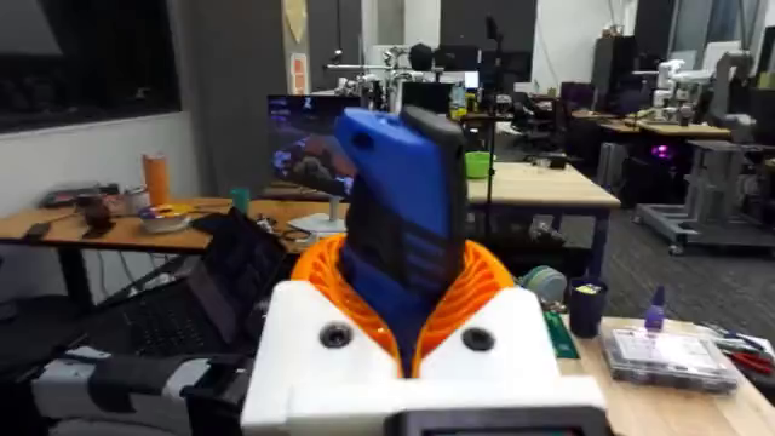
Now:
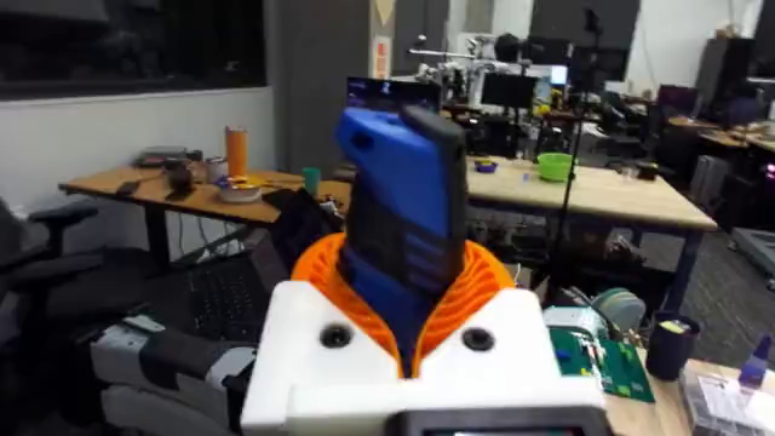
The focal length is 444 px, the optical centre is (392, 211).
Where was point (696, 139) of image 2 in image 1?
[597, 129]
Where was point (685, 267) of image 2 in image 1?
[599, 242]
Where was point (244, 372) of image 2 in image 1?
[200, 381]
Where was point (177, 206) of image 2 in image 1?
[96, 243]
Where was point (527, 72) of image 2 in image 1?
[441, 78]
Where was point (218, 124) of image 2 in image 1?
[132, 154]
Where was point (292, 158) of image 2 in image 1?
[217, 181]
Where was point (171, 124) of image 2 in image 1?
[79, 158]
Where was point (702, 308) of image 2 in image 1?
[618, 277]
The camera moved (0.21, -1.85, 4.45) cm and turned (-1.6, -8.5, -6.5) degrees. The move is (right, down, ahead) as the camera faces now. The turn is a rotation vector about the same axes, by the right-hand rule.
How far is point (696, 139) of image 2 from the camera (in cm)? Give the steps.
Same point in image 1: (597, 129)
Lens distortion: small
Without the rotation = (597, 129) rotated by (1.6, 8.5, 6.5) degrees = (695, 138)
Disparity in x = 695 - 696 = -1 px, too small to triangulate
Depth ~ 491.3 cm
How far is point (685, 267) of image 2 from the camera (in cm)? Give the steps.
Same point in image 1: (599, 242)
Lens distortion: small
Without the rotation = (599, 242) rotated by (1.6, 8.5, 6.5) degrees = (680, 261)
Disparity in y = 261 - 267 = -6 px, too small to triangulate
Depth ~ 203.6 cm
